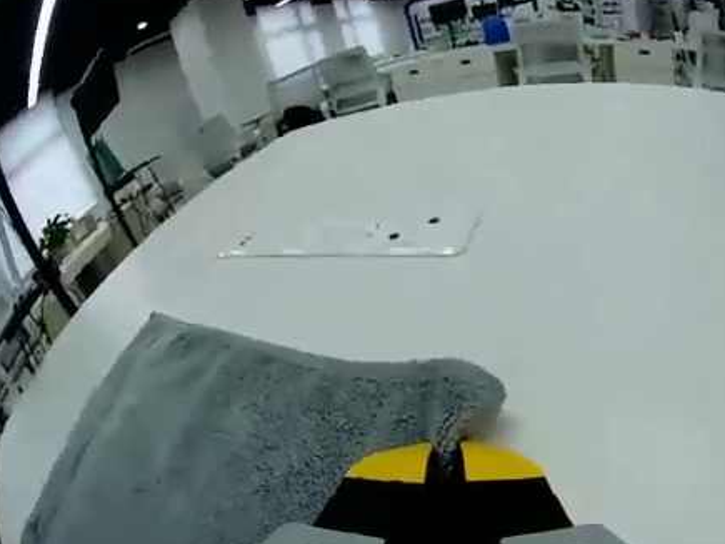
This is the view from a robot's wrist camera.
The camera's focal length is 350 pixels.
Point to the towel. Answer: column 234, row 439
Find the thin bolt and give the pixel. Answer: no thin bolt in view
